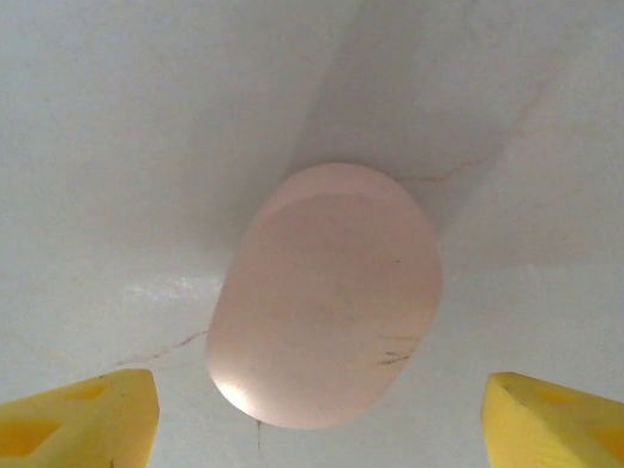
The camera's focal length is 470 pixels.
The rounded pink case located at (325, 297) has a depth from the camera of nine centimetres.
The range from the camera to the spot at (168, 240) is eleven centimetres.
The distance from the camera to the spot at (561, 36) comes out to nine centimetres.
As the crow flies, the spot at (433, 402) to the rounded pink case located at (325, 297) is six centimetres.
